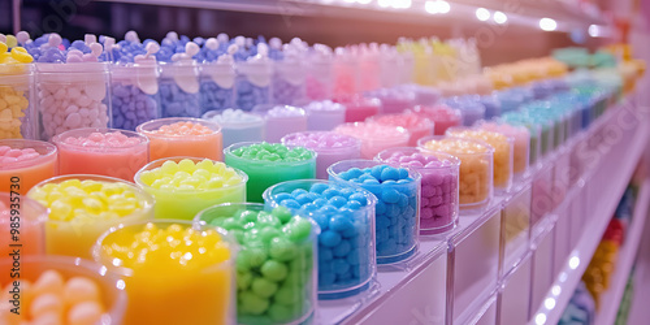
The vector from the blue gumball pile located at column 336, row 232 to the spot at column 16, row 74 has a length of 29 centimeters.
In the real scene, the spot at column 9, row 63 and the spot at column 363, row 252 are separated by 32 centimeters, point to point.
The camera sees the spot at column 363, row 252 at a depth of 68 centimeters.
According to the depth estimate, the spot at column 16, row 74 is 72 centimeters from the camera.
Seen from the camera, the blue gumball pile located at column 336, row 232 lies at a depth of 66 centimeters.
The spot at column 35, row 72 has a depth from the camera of 75 centimeters.
